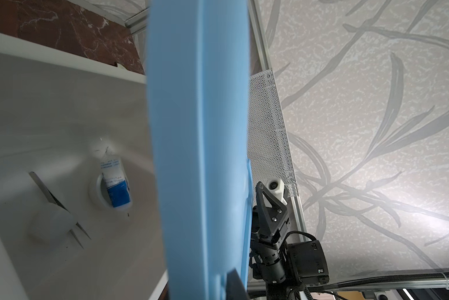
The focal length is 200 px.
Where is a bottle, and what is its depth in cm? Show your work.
Position in the image: (110, 162)
Edge pixels: (105, 181), (125, 175)
Apparent size = sqrt((125 - 105)^2 + (181 - 175)^2) = 21 px
True size: about 3.3 cm
Depth = focal length * true size / apparent size = 200 * 3.3 / 21 = 31.4 cm
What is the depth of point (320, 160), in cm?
64.5
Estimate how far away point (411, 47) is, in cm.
51.1
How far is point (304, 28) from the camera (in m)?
0.548
